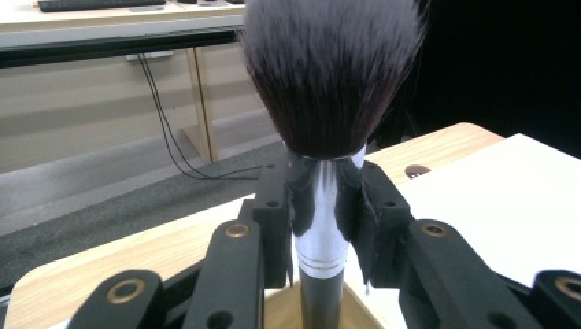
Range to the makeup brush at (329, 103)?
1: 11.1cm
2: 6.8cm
2
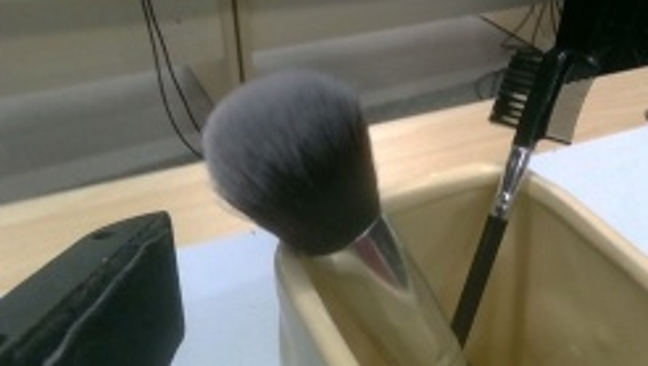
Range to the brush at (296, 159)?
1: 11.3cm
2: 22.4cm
1
